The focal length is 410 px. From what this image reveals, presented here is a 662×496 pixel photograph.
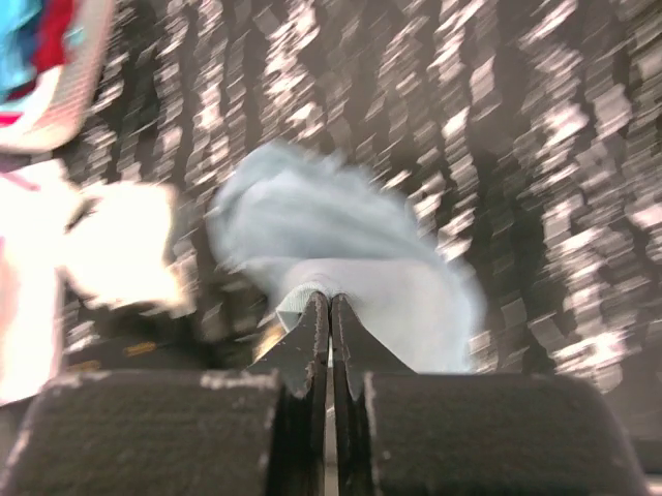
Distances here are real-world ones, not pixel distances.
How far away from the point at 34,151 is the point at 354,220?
48.4cm

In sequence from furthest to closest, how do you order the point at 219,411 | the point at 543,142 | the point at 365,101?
the point at 365,101 > the point at 543,142 > the point at 219,411

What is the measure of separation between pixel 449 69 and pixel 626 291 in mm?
330

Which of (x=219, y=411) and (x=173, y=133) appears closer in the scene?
(x=219, y=411)

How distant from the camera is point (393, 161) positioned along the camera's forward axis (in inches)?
19.47

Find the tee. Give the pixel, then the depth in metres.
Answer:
(341, 238), 0.414 metres

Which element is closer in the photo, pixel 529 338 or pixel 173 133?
pixel 529 338

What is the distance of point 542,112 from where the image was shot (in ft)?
1.573

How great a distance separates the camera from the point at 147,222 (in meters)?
0.216

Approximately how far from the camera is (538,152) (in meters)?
0.472

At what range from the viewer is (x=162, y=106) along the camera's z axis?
554 mm

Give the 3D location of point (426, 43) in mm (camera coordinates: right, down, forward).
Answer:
(117, -267, 515)

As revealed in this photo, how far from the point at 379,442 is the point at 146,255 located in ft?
0.711

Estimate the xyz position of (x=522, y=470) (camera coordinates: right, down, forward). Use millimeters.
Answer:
(14, 16, 29)

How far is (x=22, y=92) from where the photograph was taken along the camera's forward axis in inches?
19.33

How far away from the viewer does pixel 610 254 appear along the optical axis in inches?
17.39

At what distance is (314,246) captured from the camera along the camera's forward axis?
0.418 metres

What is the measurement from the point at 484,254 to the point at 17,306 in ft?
1.942
